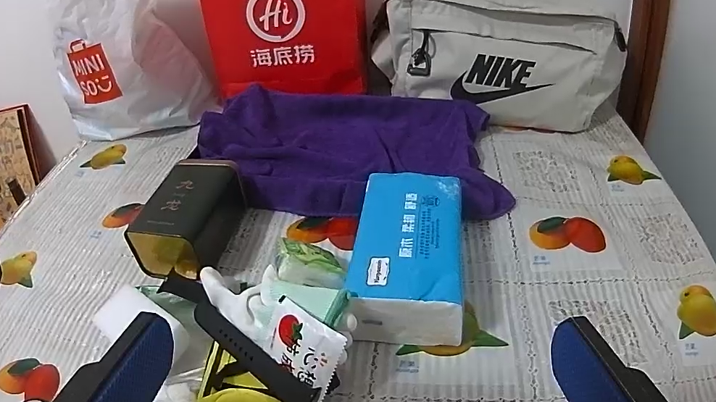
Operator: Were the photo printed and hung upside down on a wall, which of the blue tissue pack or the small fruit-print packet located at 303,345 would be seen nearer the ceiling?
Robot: the small fruit-print packet
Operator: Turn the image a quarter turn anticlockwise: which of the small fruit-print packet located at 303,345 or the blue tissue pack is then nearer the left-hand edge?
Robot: the blue tissue pack
